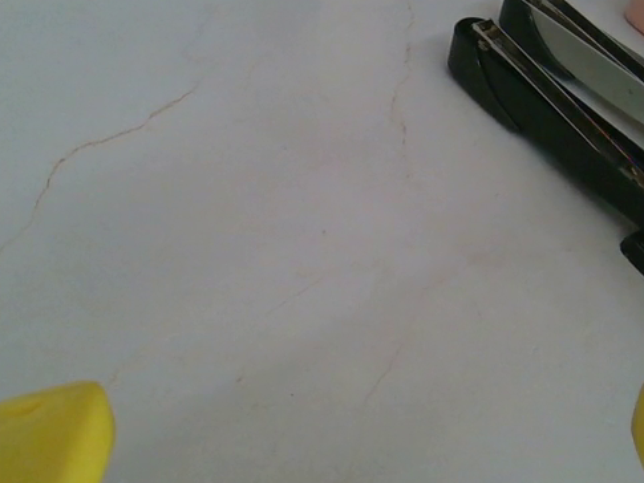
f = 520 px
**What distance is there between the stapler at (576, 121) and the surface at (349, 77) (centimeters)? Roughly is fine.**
12

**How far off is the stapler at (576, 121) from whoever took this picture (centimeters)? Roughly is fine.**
23

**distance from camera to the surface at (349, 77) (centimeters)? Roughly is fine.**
27

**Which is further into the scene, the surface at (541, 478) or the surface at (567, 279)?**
surface at (567, 279)

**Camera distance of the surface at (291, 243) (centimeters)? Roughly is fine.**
22

